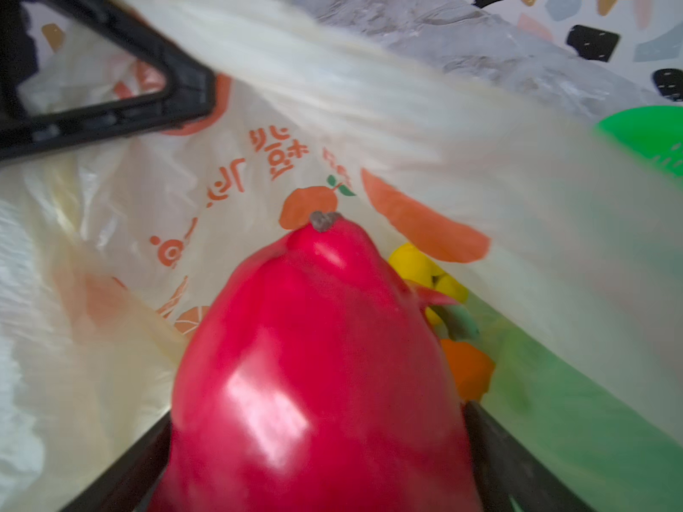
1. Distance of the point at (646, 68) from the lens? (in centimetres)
36.0cm
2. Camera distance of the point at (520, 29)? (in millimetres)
402mm
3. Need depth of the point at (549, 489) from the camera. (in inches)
2.5in
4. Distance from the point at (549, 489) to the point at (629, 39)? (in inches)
19.8in
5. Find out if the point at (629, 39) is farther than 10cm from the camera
Yes
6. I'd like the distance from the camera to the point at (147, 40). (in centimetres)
8.2cm
